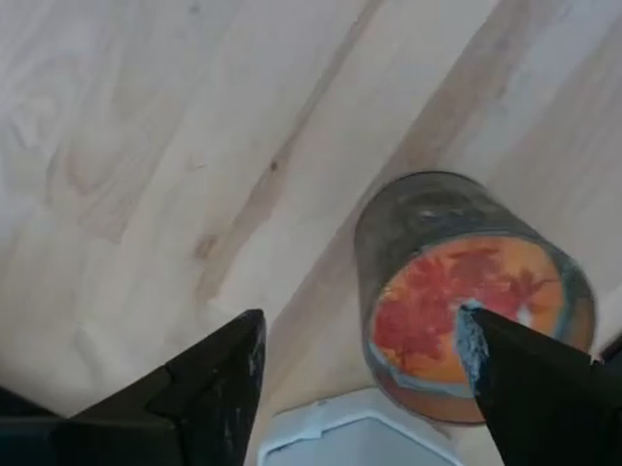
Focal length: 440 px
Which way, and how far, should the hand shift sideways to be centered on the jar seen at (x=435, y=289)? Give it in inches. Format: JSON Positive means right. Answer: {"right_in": 1.1}
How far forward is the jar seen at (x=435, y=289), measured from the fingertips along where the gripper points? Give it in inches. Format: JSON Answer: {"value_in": 1.3}
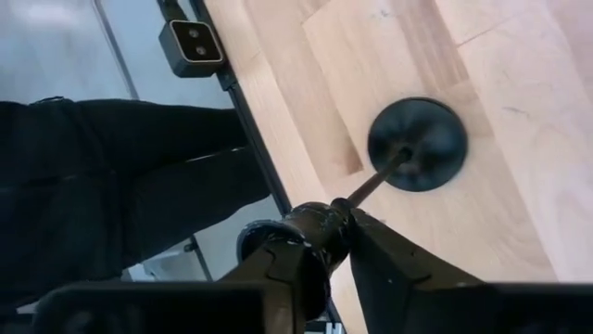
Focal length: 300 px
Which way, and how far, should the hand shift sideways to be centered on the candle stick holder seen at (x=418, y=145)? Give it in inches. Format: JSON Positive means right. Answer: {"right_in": 2.8}
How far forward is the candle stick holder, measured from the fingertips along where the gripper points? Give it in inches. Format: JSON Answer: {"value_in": 4.0}
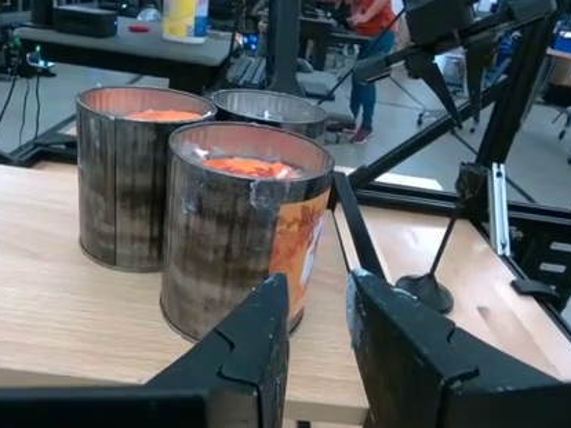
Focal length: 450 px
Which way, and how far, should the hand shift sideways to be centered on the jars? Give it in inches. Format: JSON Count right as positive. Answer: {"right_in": -0.9}
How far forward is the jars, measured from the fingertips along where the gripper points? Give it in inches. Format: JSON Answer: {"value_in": 2.6}
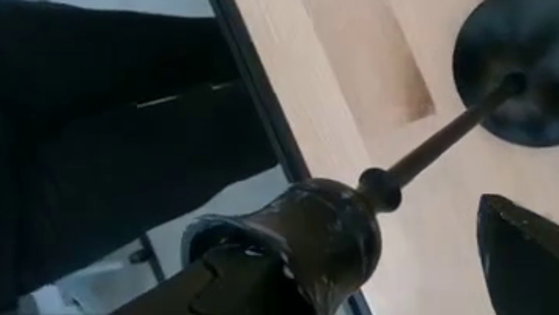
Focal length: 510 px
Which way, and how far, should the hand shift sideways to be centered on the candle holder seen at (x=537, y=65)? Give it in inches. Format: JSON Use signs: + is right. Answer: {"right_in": 2.6}
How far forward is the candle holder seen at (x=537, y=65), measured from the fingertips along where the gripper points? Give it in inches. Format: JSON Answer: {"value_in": 4.0}
